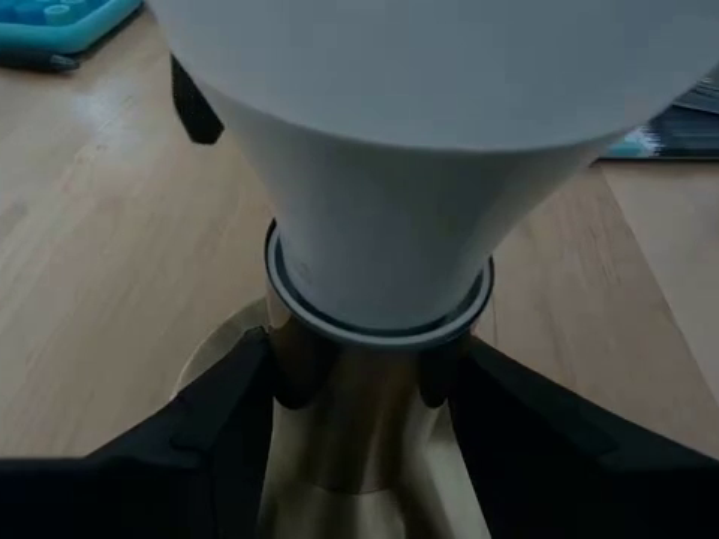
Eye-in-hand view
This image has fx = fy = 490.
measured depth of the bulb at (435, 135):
4.3 cm.
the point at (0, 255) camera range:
18.2 cm.
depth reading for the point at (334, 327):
7.4 cm.
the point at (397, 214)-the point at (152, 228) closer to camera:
The point at (397, 214).
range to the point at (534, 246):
20.8 cm.
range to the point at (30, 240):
19.0 cm.
